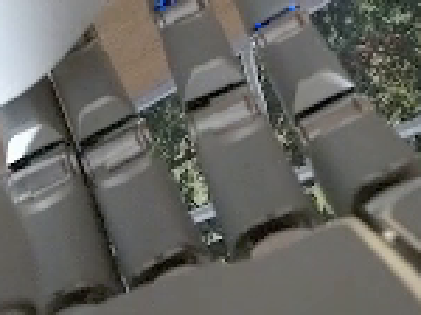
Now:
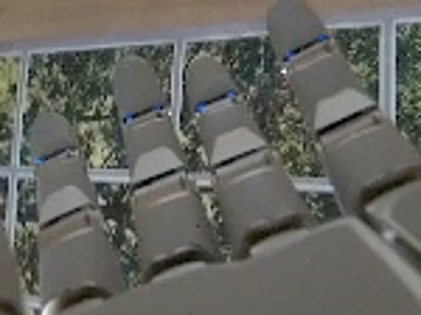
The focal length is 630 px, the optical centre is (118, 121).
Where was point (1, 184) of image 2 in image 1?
hidden
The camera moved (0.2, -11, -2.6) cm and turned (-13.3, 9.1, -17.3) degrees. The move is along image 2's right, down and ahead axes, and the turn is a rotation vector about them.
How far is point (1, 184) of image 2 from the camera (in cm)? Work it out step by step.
In image 1: hidden, so can't triangulate
Estimated depth ≈ 73.2 cm
